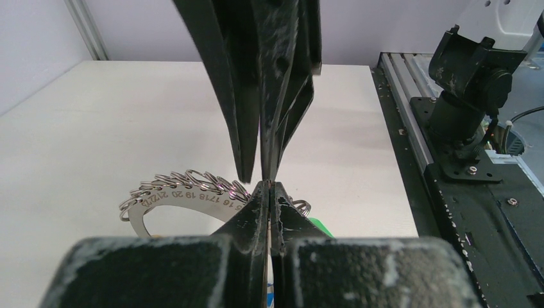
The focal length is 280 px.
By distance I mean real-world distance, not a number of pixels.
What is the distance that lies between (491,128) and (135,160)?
1.643ft

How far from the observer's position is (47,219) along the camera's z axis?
0.336 meters

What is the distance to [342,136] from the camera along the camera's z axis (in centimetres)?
43.7

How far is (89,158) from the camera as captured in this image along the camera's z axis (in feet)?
1.365

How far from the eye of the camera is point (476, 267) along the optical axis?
0.274 metres

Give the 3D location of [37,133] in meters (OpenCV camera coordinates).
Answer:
(-0.403, -0.038, 0.466)

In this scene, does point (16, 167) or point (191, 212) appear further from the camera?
point (16, 167)

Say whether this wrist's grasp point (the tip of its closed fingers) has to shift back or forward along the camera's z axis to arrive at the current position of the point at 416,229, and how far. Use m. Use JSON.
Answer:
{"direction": "forward", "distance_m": 0.161}

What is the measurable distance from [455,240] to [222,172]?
29.2 cm

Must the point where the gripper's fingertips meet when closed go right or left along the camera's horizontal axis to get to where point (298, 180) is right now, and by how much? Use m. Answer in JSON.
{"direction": "right", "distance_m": 0.035}

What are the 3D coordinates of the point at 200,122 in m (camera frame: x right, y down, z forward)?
(-0.127, -0.059, 0.477)

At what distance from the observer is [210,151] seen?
42.0 centimetres

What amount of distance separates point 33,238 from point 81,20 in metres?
0.587

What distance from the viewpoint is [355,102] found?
0.510 metres

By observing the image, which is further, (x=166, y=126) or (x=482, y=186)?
(x=166, y=126)

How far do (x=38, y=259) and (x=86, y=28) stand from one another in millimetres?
617

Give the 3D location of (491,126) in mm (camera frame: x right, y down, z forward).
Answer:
(286, -40, 361)

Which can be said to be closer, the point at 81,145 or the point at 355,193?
the point at 355,193

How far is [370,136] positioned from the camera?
1.433 feet

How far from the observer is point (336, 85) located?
55.7 centimetres

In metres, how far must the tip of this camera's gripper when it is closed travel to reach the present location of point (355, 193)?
0.231

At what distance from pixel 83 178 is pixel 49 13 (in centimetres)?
45.4

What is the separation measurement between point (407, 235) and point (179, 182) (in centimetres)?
26.3

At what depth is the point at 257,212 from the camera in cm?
9.9

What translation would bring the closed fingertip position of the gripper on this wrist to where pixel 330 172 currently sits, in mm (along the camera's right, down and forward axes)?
(79, 5, 231)

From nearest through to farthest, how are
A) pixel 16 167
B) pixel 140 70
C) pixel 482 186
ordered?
pixel 482 186, pixel 16 167, pixel 140 70

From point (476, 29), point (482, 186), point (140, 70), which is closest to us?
point (476, 29)
